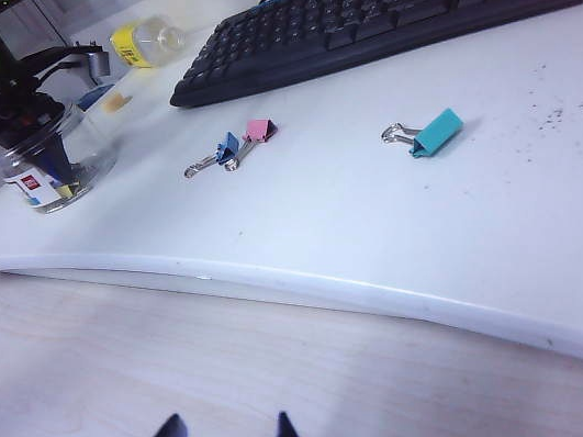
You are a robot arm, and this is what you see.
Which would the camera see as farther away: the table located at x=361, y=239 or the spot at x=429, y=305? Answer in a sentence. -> Comparing the table located at x=361, y=239 with the spot at x=429, y=305, the object at greater depth is the table located at x=361, y=239.
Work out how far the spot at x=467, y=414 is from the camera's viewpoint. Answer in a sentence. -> Measured from the camera, the spot at x=467, y=414 is 22.0 centimeters away.
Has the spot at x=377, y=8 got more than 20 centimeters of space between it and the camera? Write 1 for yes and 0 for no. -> 1
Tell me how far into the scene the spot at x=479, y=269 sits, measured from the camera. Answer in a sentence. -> In camera coordinates, the spot at x=479, y=269 has a depth of 20.0 centimeters.
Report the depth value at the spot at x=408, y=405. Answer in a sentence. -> From the viewpoint of this photo, the spot at x=408, y=405 is 23.4 centimeters away.
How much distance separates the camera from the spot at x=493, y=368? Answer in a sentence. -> The range from the camera to the spot at x=493, y=368 is 22.9 centimeters.
